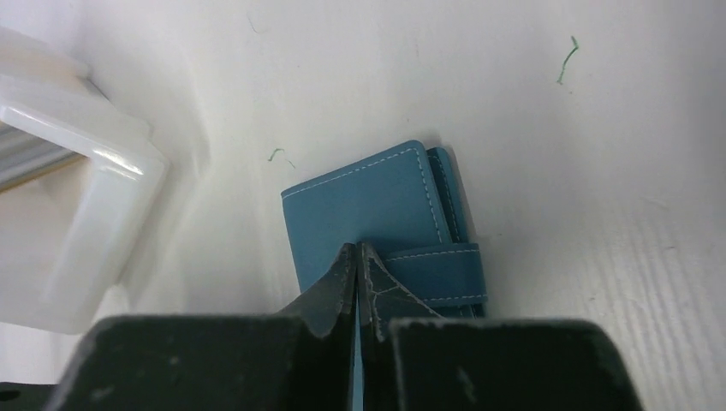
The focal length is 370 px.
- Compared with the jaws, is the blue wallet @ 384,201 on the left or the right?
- Right
